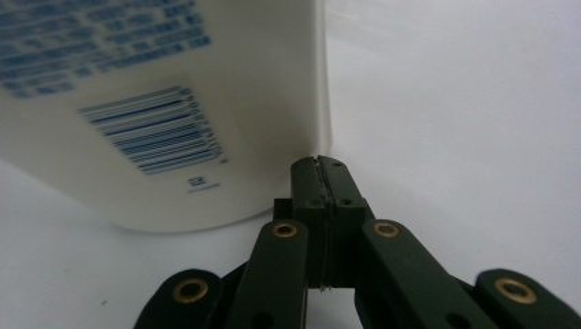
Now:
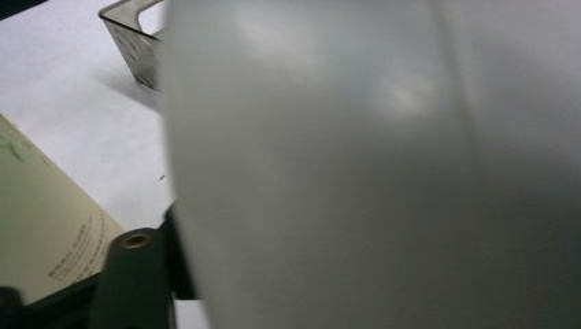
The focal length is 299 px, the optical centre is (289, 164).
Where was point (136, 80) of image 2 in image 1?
out of view
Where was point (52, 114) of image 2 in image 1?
out of view
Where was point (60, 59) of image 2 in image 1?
out of view
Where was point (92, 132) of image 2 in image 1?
out of view
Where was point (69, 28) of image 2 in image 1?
out of view
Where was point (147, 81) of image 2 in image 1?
out of view
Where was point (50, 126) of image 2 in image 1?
out of view
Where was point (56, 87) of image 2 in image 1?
out of view
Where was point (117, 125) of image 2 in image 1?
out of view
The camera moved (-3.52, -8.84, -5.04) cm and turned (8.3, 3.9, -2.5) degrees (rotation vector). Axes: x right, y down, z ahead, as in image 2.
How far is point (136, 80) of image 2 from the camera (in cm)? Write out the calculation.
Same point in image 1: out of view, so can't triangulate
Estimated depth ≈ 33.3 cm
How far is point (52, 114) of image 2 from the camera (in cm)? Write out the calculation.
Same point in image 1: out of view, so can't triangulate
Estimated depth ≈ 30.2 cm
